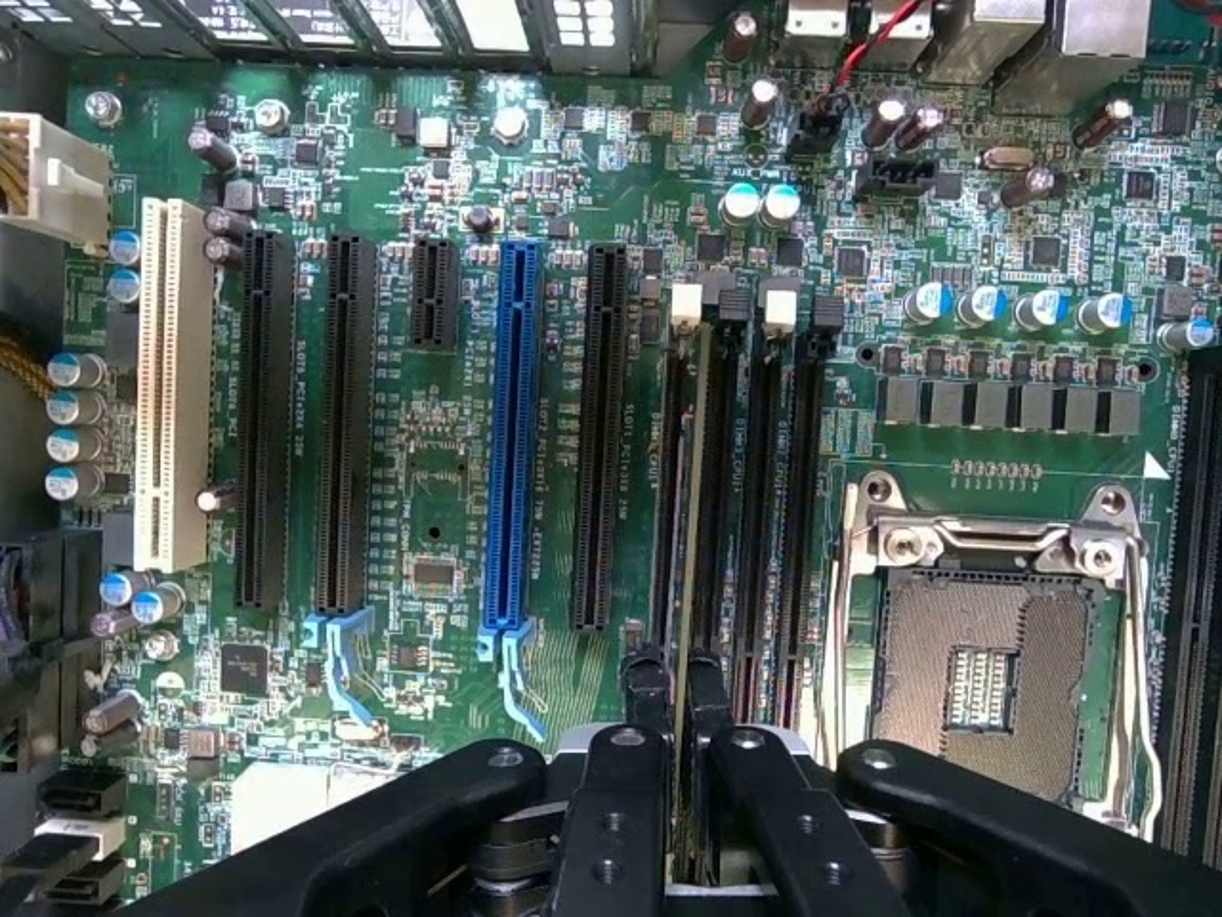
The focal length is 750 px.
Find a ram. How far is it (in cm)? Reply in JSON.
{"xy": [682, 518], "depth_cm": 18.1}
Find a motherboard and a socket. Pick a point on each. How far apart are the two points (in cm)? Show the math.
Motherboard: pixel (442, 495), depth ≈ 18.5 cm
Socket: pixel (984, 660), depth ≈ 18.1 cm
Offset in the image plane ≈ 13.8 cm
Depth offset = 18.5 − 18.1 = 0.4 cm
Total distance = √(offset in the image plane² + depth offset²) = √(13.8² + 0.4²) = 13.8 cm
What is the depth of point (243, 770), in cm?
19.0
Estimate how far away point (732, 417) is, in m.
0.18
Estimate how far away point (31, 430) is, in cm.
18.1
